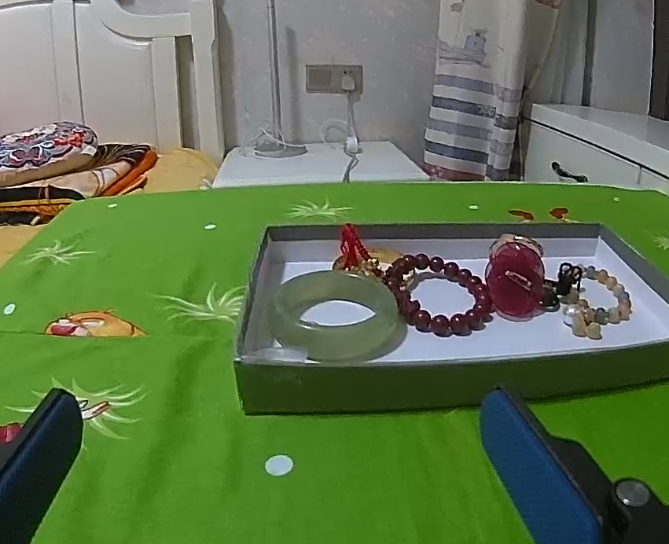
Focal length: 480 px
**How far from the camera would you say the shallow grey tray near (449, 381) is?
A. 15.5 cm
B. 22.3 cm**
B. 22.3 cm

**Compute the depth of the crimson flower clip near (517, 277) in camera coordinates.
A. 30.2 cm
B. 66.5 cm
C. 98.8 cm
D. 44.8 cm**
A. 30.2 cm

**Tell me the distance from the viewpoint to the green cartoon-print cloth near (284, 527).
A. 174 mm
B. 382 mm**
A. 174 mm

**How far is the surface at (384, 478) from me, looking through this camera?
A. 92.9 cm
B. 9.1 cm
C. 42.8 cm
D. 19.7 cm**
D. 19.7 cm

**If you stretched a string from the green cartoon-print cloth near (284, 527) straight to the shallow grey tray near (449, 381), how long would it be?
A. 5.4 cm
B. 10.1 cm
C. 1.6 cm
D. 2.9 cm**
B. 10.1 cm

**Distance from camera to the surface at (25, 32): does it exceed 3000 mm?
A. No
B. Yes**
A. No

